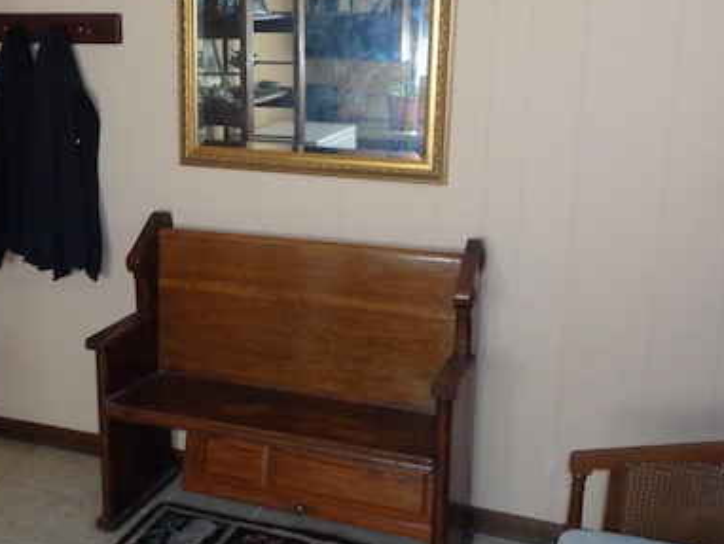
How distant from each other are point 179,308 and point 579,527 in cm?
140

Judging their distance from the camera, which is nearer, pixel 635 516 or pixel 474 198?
pixel 635 516

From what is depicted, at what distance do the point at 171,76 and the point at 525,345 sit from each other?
4.61 feet

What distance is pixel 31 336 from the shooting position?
129 inches

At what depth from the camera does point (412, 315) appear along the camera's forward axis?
8.85ft

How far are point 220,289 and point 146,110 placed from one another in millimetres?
651

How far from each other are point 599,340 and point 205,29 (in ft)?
5.01

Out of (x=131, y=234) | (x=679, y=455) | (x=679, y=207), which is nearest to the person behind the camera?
(x=679, y=455)

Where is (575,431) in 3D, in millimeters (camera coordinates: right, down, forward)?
(629, 471, 2789)

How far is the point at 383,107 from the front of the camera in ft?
8.81

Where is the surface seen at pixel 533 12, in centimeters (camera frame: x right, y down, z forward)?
(48, -72, 252)

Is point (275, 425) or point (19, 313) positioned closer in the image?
point (275, 425)

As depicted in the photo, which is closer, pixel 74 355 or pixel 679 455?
pixel 679 455

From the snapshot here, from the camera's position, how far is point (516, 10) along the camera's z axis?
2530 millimetres

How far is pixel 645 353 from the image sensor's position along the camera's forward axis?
2675 mm

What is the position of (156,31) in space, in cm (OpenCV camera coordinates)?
(-67, -79, 285)

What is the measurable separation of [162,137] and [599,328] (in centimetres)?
150

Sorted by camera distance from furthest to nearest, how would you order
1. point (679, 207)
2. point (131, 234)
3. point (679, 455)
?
point (131, 234), point (679, 207), point (679, 455)

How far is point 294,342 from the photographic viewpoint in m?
2.82

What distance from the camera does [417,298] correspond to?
8.81ft

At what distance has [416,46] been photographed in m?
2.62

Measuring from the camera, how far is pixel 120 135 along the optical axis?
2979 millimetres

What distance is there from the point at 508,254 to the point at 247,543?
118cm
